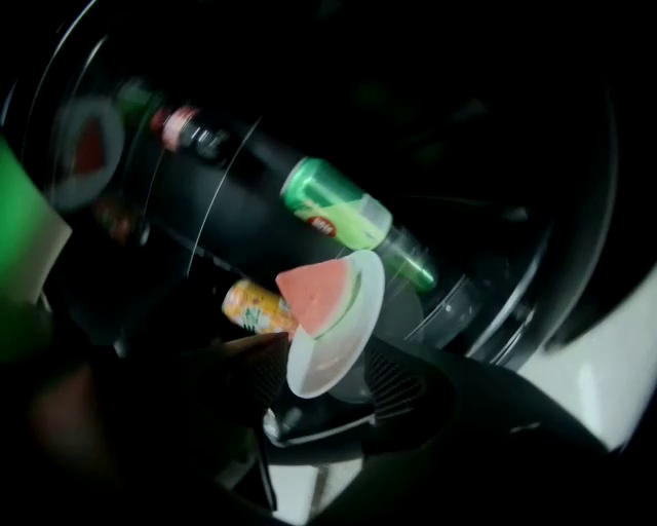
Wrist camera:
Give the pixel coordinates of an orange can. Answer: (248, 307)
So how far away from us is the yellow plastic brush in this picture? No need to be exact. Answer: I don't see a yellow plastic brush.
The surface at (242, 320) — depth? No need to be exact. Answer: 18cm
Tell me the distance between the surface at (300, 213) and the surface at (246, 299). No need to be exact. Answer: 13cm
green can visible? (yes/no) Answer: yes
